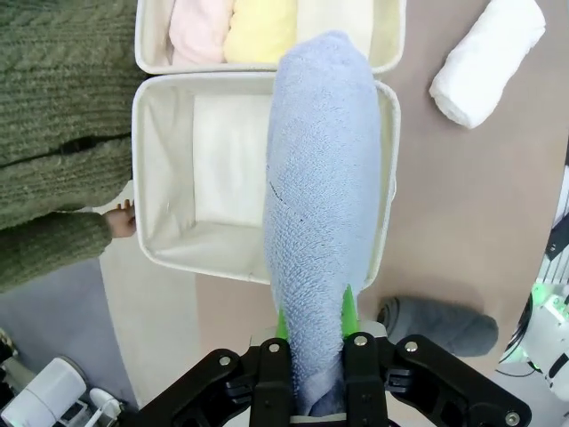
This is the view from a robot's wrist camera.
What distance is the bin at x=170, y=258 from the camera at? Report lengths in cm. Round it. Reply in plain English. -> The camera sees the bin at x=170, y=258 at a depth of 38 centimeters.
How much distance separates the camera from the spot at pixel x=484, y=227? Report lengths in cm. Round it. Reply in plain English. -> Seen from the camera, the spot at pixel x=484, y=227 lies at a depth of 43 centimeters.
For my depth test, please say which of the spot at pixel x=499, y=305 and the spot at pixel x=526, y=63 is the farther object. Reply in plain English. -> Of the pair the spot at pixel x=499, y=305 and the spot at pixel x=526, y=63, the one farther out is the spot at pixel x=499, y=305.
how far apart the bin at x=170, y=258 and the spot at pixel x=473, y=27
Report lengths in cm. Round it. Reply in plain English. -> The 3D distance between the bin at x=170, y=258 and the spot at pixel x=473, y=27 comes to 49 centimeters.
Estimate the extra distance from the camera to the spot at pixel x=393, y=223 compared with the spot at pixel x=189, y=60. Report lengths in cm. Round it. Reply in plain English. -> How much farther the spot at pixel x=393, y=223 is than the spot at pixel x=189, y=60 from the camera: 10 centimeters.
